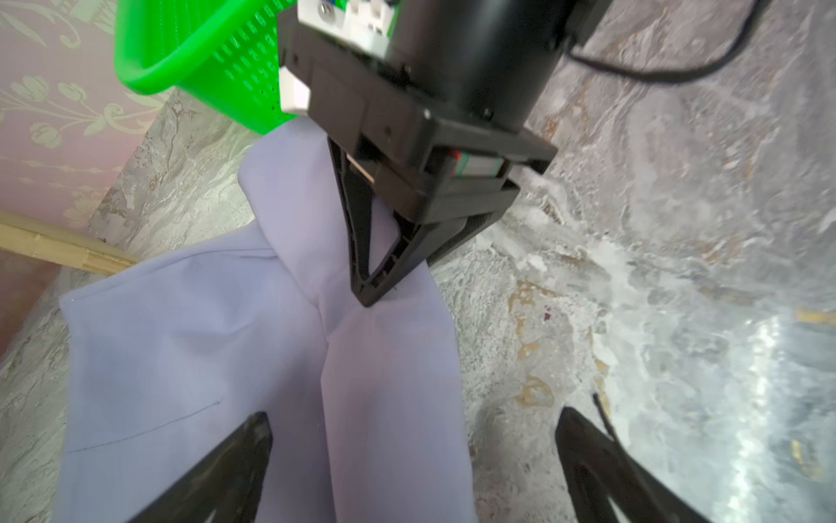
1. How far am I from the basket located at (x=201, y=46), measured at the fingertips?
227 millimetres
